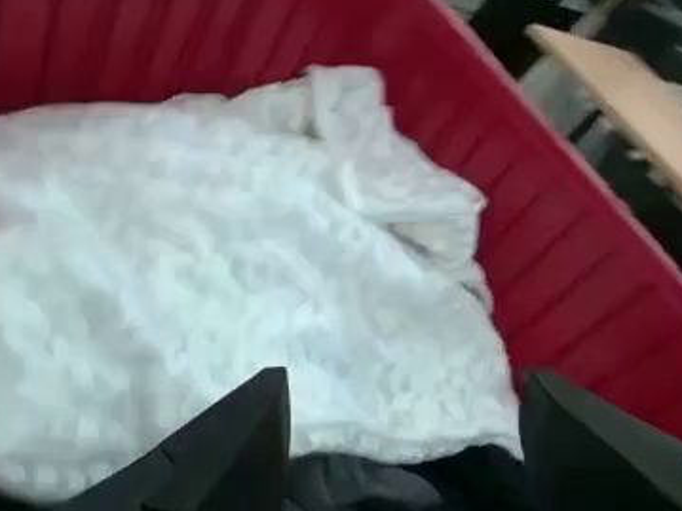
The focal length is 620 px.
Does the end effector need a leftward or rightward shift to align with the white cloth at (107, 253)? left
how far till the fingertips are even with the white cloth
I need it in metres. 0.174
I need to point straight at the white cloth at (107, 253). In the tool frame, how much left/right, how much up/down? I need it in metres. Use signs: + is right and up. (-0.121, -0.026)
